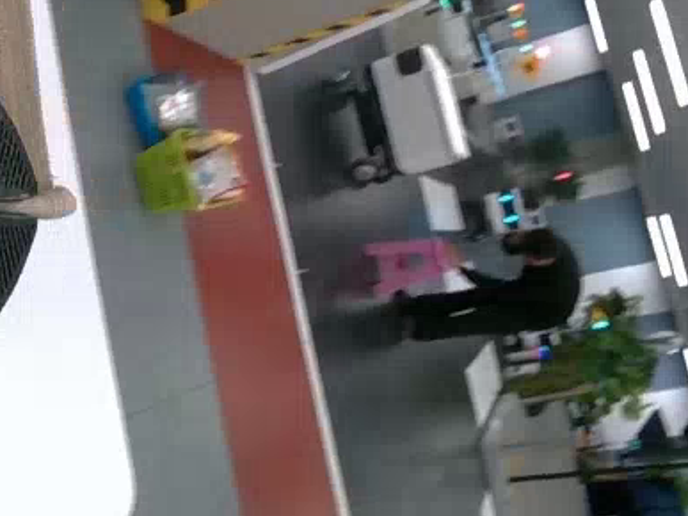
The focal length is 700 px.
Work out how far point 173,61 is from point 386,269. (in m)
That's roughly 2.28 metres.
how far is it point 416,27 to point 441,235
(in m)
I'd say 2.20 metres.
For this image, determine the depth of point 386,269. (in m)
Roughly 4.48 metres.
